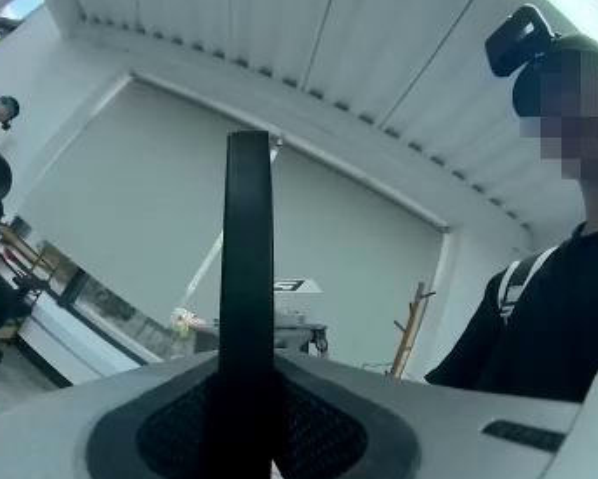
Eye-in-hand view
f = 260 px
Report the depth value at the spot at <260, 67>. 193.1 centimetres
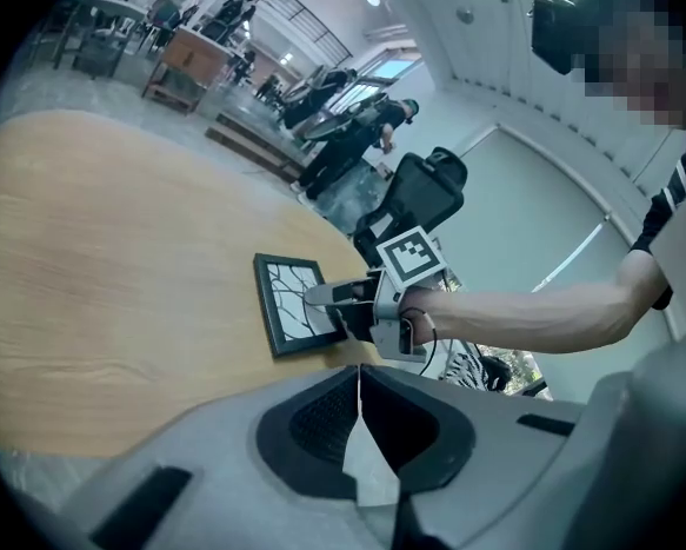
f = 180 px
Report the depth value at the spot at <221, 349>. 16.7 centimetres
